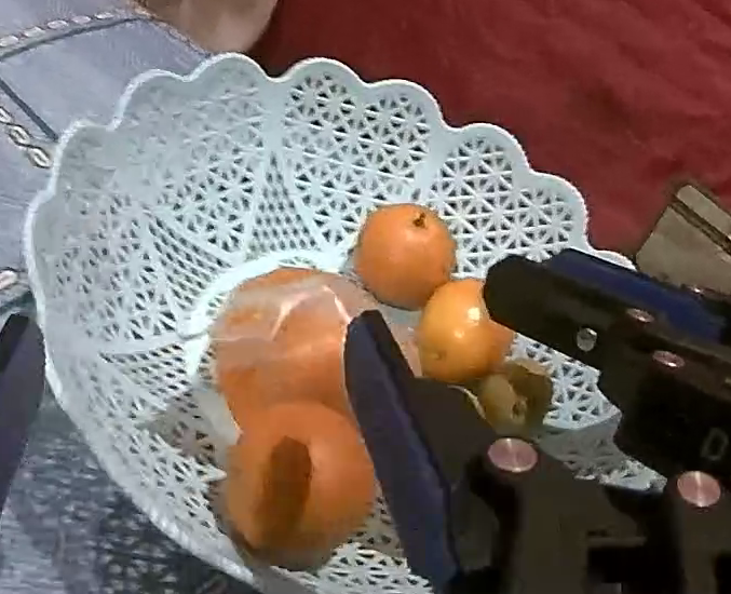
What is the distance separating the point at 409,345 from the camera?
0.805 ft

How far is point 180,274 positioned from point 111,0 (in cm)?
21.3

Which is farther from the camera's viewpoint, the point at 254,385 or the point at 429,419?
the point at 254,385

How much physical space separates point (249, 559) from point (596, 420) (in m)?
0.134

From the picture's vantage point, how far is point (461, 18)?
927 mm

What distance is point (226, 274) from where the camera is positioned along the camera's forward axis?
0.804 feet

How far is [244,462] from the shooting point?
15.6 centimetres

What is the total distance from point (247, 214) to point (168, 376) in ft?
0.255

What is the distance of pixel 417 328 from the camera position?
0.245m

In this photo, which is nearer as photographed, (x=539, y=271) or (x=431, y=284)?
(x=539, y=271)

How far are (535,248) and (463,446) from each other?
0.193 meters

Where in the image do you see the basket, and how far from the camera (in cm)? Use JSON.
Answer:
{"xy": [310, 135], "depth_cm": 27.0}

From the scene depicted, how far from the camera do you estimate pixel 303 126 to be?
10.52 inches

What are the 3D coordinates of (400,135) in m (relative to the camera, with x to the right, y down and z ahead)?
(0.016, -0.068, 0.280)

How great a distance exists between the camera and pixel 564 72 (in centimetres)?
88.3

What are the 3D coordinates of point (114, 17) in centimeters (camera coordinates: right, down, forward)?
(-13.7, -15.5, 32.7)

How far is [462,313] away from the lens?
0.234 m

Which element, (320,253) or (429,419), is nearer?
(429,419)
